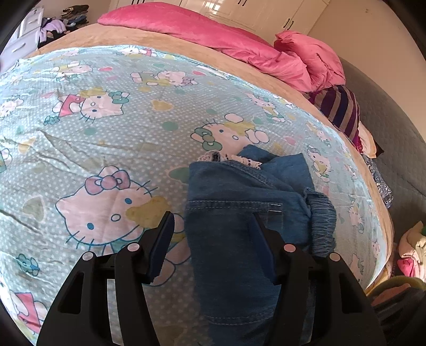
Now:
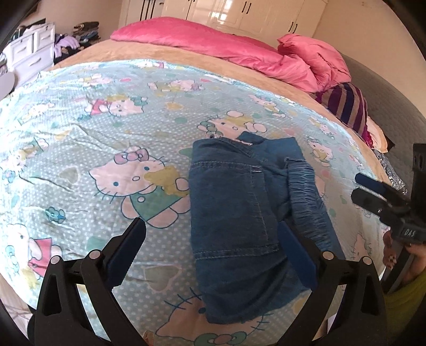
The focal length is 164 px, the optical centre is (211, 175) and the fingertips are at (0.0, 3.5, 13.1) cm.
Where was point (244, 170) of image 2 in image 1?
[260, 210]
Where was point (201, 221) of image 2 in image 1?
[209, 280]
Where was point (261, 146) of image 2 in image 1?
[269, 166]
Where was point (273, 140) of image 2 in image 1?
[282, 158]
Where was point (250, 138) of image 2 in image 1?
[256, 154]
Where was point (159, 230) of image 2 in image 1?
[155, 289]
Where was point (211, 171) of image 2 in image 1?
[218, 214]
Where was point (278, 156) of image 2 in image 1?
[290, 180]
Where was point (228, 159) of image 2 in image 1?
[240, 197]
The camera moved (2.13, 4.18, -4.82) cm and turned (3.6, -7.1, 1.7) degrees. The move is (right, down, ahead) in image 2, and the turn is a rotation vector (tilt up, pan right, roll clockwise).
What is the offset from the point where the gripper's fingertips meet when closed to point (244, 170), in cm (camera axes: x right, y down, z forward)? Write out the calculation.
Same point in image 1: (260, 210)
Lens distortion: small
With the camera's turn undone = (260, 210) rotated by (-3.6, 7.1, -1.7) degrees = (285, 221)
Shift in y = 221 - 170 = 51 px
Pixels from centre = 221 - 175 = 46 px
Depth = (focal length · move down - pixels from centre · move ahead) / shift = (164 · 4.18 - 46 · (-4.82)) / 51 = (685.52 - (-221.72)) / 51 = 907.24 / 51 = 17.8 cm
Right of the camera = (x - centre x) · depth / focal length = (244 - 211) · 17.8 / 164 = 3.6 cm
Down from the camera = (y - centre y) · depth / focal length = (170 - 175) · 17.8 / 164 = -0.5 cm
From the fingertips = (right, down, depth) - fingertips = (3.6, -0.5, 17.8) - (0.0, 3.5, 13.1) = (3.6, -4.0, 4.7) cm
Between the fingers? no
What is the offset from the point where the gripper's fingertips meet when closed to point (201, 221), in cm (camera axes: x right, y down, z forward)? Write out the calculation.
Same point in image 1: (209, 280)
Lens distortion: too large to triangulate
Depth ≈ 14.1 cm
Right of the camera ≈ -0.9 cm
Down from the camera ≈ 4.1 cm
From the fingertips = (right, down, depth) - fingertips = (-0.9, 4.1, 14.1) - (0.0, 3.5, 13.1) = (-0.9, 0.6, 1.0) cm
Between the fingers? maybe
